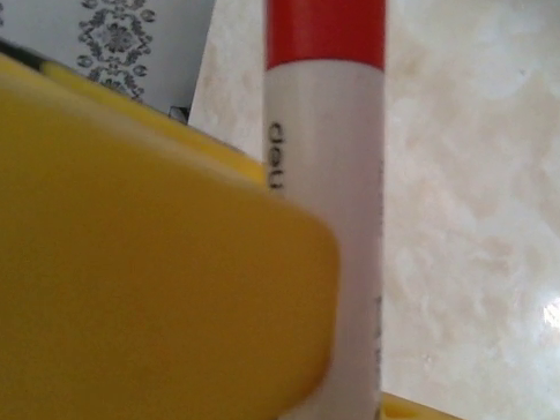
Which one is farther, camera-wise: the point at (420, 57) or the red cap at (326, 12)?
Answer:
the point at (420, 57)
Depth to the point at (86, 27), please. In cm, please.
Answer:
46.9 centimetres
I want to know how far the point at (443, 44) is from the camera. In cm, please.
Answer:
21.0 centimetres
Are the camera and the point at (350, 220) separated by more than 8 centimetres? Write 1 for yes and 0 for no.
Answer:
0
